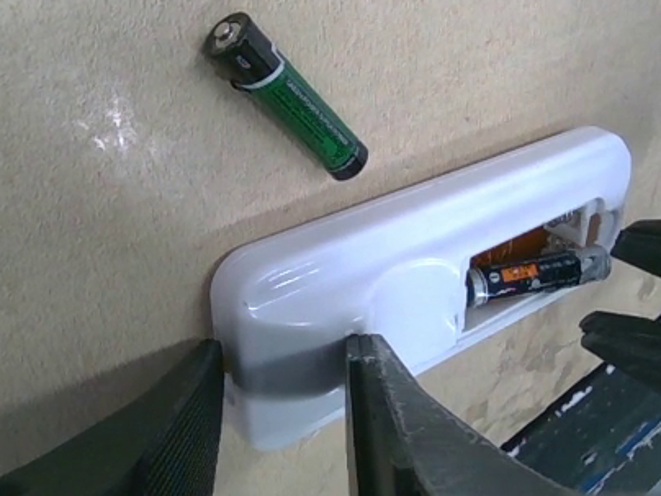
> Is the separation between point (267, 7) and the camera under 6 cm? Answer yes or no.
No.
